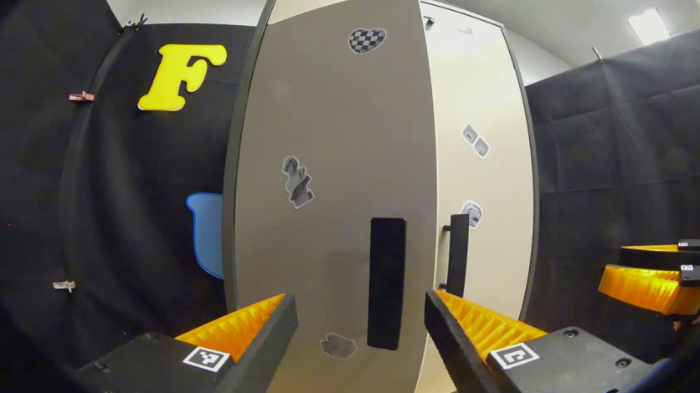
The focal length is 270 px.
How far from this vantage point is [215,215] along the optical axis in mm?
804

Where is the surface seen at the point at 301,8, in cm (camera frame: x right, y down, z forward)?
(-9.7, -39.5, 37.9)

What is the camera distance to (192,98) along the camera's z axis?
758 millimetres

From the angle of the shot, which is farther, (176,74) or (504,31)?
(176,74)

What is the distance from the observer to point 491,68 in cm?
41.9

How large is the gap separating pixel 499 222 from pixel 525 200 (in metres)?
0.083

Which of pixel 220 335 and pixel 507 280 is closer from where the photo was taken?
pixel 220 335

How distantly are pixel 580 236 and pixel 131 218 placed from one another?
5.667 feet

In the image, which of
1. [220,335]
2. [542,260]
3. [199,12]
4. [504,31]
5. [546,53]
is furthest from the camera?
[546,53]

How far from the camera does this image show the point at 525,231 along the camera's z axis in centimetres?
39.4

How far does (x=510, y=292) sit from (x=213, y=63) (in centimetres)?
115.6

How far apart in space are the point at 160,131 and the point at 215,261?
529mm

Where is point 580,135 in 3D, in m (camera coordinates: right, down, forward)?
(0.987, -0.261, 0.801)

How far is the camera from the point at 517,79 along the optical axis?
425 mm

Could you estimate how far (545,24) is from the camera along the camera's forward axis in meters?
1.387

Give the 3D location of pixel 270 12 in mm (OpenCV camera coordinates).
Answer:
(-153, -383, 370)

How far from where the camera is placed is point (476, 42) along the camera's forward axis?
0.433m

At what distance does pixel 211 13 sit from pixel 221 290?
1.281m

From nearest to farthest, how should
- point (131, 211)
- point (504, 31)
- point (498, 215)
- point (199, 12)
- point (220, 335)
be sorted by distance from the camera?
point (220, 335) → point (498, 215) → point (504, 31) → point (131, 211) → point (199, 12)

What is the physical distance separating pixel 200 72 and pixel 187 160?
373 mm

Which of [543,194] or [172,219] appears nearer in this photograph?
[172,219]

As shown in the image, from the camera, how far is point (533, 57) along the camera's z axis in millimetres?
1710

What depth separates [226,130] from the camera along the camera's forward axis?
2.665 ft
